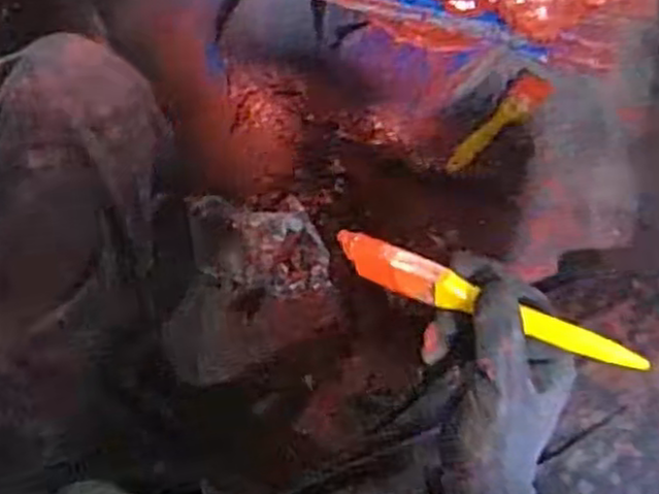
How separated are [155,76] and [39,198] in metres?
0.56

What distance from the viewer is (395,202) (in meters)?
0.98

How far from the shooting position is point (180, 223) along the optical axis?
898 millimetres

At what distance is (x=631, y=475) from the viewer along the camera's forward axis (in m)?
0.51

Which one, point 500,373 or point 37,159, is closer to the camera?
point 500,373

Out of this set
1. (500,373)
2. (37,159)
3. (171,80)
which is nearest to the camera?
(500,373)

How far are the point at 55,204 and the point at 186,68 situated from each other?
22.19 inches

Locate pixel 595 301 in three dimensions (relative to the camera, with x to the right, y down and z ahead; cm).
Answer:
(17.5, 3.6, 52.3)

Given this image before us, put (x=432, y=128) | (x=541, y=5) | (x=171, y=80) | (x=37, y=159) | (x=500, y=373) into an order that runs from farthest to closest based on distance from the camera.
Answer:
(x=171, y=80) → (x=432, y=128) → (x=541, y=5) → (x=37, y=159) → (x=500, y=373)

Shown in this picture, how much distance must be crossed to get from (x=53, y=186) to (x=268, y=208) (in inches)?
16.49

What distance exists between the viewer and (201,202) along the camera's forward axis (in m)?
0.89

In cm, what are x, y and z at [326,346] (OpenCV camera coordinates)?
(-0.6, 11.6, 90.2)

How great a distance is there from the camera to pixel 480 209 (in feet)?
3.07

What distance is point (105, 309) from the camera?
1.610 feet

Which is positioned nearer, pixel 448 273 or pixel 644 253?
pixel 448 273

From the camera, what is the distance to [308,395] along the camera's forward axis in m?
0.88

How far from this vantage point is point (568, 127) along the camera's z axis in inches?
41.97

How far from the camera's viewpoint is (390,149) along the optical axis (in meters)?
0.96

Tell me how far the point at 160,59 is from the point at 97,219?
0.57 meters

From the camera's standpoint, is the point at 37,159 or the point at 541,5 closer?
the point at 37,159

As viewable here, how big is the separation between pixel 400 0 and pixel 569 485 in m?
0.44

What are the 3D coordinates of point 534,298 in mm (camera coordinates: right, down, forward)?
(120, 30, 463)

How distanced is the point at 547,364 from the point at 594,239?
65.7cm
